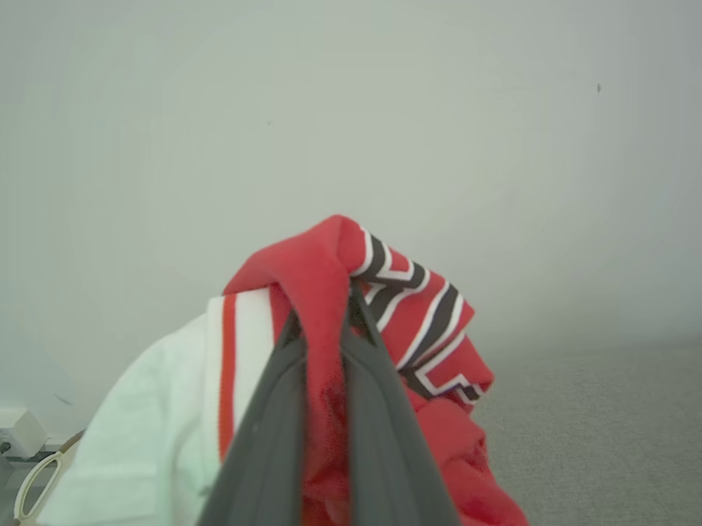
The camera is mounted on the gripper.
Q: Guess how far the white box located at 13,429 is from the lens.
Options: 26.6 centimeters | 57.2 centimeters
A: 57.2 centimeters
Q: Work out how far the spot at 112,199 is from the white box located at 13,429.
Options: 47.2 centimeters | 33.2 centimeters
A: 47.2 centimeters
Q: the depth at the spot at 337,134?
Options: 38.8 centimeters | 22.0 centimeters | 68.5 centimeters
A: 38.8 centimeters
Q: Guess how far the spot at 134,240 is from the lens.
Options: 20.6 centimeters | 95.6 centimeters | 44.4 centimeters | 9.6 centimeters
A: 44.4 centimeters
Q: What's the length of the vector from the spot at 143,25 to the spot at 337,134?
Options: 15.0 centimeters | 22.0 centimeters
A: 22.0 centimeters
